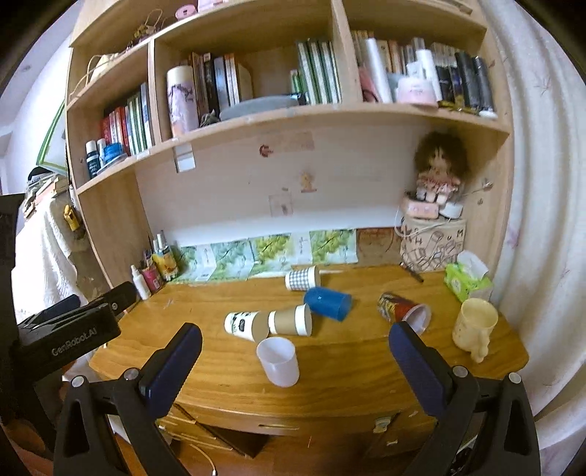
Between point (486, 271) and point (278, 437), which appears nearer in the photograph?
point (486, 271)

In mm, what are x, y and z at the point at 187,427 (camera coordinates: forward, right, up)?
(484, -330, -510)

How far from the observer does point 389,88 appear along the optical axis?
32.2 cm

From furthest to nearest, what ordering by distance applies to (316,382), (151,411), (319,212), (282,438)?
(282,438), (319,212), (316,382), (151,411)

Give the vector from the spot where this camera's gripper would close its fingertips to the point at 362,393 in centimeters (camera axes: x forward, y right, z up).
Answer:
(20.6, 11.4, -20.0)

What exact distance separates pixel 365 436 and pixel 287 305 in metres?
0.771

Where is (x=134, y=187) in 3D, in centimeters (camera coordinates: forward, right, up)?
(67.2, -61.7, 27.2)

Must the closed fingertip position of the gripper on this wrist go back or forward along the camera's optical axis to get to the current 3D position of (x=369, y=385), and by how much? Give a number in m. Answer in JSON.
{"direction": "forward", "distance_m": 0.215}

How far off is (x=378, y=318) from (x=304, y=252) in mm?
365

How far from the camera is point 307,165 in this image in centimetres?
63.8

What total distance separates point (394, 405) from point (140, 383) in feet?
1.255

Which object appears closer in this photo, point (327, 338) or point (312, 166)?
point (327, 338)

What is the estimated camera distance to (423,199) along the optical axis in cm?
57.5

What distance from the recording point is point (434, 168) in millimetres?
526

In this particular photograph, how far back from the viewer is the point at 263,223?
737 millimetres

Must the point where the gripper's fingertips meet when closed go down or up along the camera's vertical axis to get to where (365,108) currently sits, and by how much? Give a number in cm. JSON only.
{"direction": "up", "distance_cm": 28.7}

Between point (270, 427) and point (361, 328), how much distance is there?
0.977 ft

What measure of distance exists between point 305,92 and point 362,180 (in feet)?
1.058

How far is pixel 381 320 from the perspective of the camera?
0.484 meters

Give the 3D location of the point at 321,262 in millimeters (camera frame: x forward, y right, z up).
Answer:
(761, 84, -12)

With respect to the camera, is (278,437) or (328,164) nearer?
(328,164)

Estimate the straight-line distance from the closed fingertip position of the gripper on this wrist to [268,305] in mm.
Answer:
478

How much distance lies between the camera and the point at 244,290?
2.185 ft

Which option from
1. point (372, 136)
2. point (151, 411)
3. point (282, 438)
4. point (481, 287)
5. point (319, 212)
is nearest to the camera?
point (151, 411)

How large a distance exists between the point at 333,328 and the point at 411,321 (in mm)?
175

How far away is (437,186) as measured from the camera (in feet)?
1.728

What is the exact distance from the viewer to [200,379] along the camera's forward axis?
39.1cm
